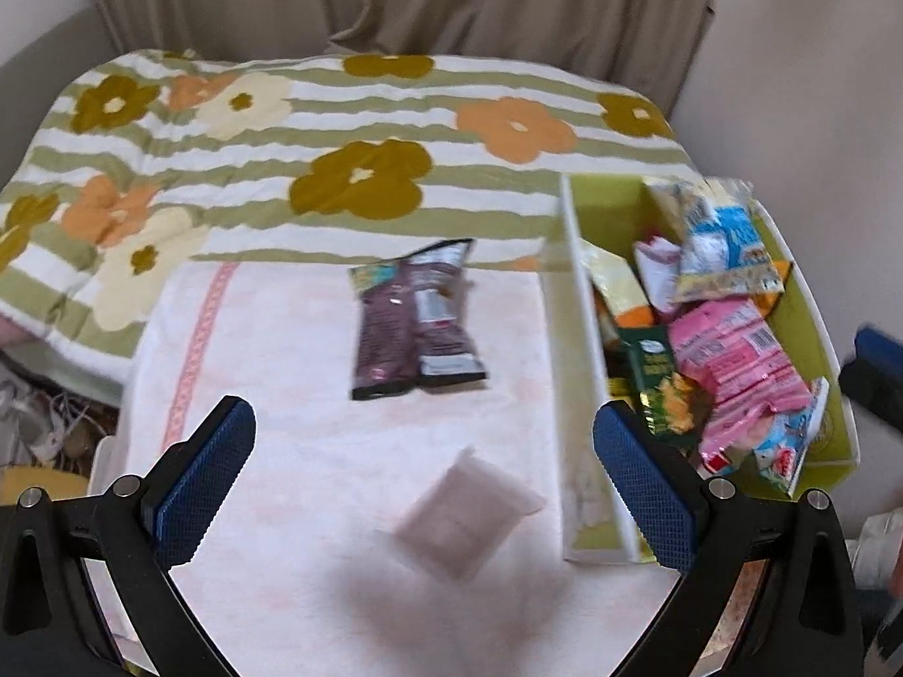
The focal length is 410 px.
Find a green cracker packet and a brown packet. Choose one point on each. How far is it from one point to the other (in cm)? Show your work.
Green cracker packet: at (675, 405), depth: about 23.8 cm
Brown packet: at (412, 339), depth: about 31.9 cm
Difference in the image plane: about 19.1 cm
Depth difference = 31.9 - 23.8 = 8.1 cm
Straight-line distance = sqrt(difference in the image plane^2 + depth difference^2) = sqrt(19.1^2 + 8.1^2) = 20.7 cm
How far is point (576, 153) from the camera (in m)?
0.866
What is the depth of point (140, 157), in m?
0.815
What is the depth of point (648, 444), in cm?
8.0
